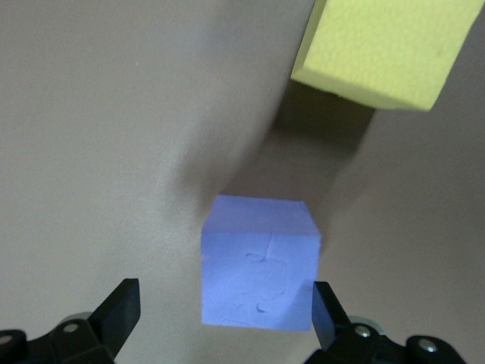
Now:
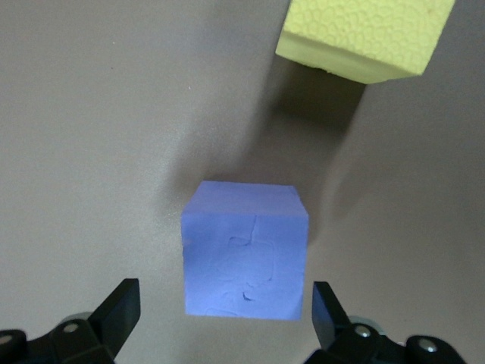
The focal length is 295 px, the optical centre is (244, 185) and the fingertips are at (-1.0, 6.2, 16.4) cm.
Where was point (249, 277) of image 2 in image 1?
[263, 291]
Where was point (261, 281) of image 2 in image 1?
[274, 295]
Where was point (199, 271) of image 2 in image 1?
[216, 284]
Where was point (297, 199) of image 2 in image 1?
[308, 216]
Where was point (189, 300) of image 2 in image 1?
[205, 311]
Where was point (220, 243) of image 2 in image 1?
[236, 259]
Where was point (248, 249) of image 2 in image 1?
[262, 264]
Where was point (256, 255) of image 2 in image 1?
[270, 270]
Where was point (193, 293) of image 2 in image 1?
[210, 304]
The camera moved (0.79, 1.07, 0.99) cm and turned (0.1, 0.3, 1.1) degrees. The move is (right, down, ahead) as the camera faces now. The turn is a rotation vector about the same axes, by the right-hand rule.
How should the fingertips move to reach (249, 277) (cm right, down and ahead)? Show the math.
In image 1: (263, 291)
Lens distortion: small
Without the rotation = (263, 291) rotated by (-0.1, -0.3, -1.1) degrees = (263, 291)
Parallax in x = 263 − 249 = 14 px
Pixels from centre = 263 − 244 = 19 px
Depth = (focal length × move right − pixels from centre × move ahead) / parallax = (295 × 0.79 − 19 × 0.99) / 14 = (233.05 − 18.81) / 14 = 214.24 / 14 = 15.3 cm
Right of the camera = (x − centre x) × depth / focal length = (249 − 244) × 15.3 / 295 = 0.3 cm
Down from the camera = (y − centre y) × depth / focal length = (277 − 185) × 15.3 / 295 = 4.8 cm
Offset = (right, down, depth) − fingertips = (0.3, 4.8, 15.3) − (-1.0, 6.2, 16.4) = (1.3, -1.4, -1.1) cm
If I closed now, would that point be between the fingertips? maybe
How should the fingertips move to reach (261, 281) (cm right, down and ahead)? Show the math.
In image 1: (274, 295)
Lens distortion: small
Without the rotation = (274, 295) rotated by (-0.1, -0.3, -1.1) degrees = (275, 295)
Parallax in x = 275 − 261 = 14 px
Pixels from centre = 275 − 244 = 31 px
Depth = (focal length × move right − pixels from centre × move ahead) / parallax = (295 × 0.79 − 31 × 0.99) / 14 = (233.05 − 30.69) / 14 = 202.36 / 14 = 14.5 cm
Right of the camera = (x − centre x) × depth / focal length = (261 − 244) × 14.5 / 295 = 0.8 cm
Down from the camera = (y − centre y) × depth / focal length = (281 − 185) × 14.5 / 295 = 4.7 cm
Offset = (right, down, depth) − fingertips = (0.8, 4.7, 14.5) − (-1.0, 6.2, 16.4) = (1.8, -1.5, -1.9) cm
If I closed now, would that point be between the fingertips? maybe
